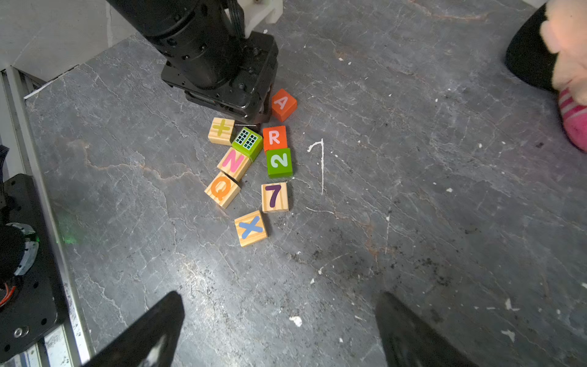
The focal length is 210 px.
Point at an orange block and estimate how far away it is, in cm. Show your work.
Location: (284, 103)
Edges: (273, 115), (290, 95)
Apparent size = sqrt((290 - 273)^2 + (115 - 95)^2) = 26 px
Actual size: about 3.4 cm
Distance from the camera = focal length * actual size / apparent size = 210 * 3.4 / 26 = 27.5 cm
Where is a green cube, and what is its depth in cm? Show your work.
Location: (280, 168)
Edges: (278, 149), (281, 177)
Apparent size = sqrt((281 - 278)^2 + (177 - 149)^2) = 28 px
Actual size: about 3.3 cm
Distance from the camera = focal length * actual size / apparent size = 210 * 3.3 / 28 = 24.8 cm
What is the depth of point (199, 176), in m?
0.263
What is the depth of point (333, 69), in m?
0.297
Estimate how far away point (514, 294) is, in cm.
20.0
